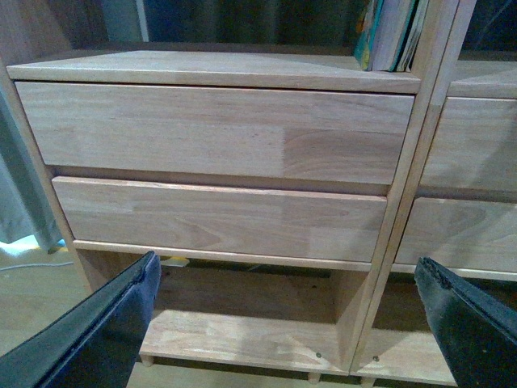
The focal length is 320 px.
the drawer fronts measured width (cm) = 12.5
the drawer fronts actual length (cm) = 54.3
